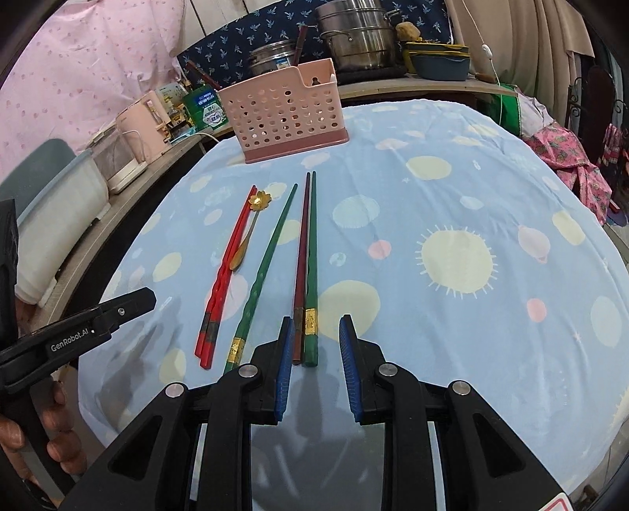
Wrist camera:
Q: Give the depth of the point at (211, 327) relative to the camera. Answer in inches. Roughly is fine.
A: Roughly 7 inches from the viewpoint.
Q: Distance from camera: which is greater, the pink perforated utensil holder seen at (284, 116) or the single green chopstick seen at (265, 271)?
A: It would be the pink perforated utensil holder.
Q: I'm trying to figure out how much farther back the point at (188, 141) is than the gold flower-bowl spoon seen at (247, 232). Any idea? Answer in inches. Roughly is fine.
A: Estimated 15 inches.
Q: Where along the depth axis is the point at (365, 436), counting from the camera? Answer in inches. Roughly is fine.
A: Roughly 4 inches.
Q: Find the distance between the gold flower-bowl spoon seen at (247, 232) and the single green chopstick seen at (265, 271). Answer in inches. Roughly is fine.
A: About 3 inches, straight-line.
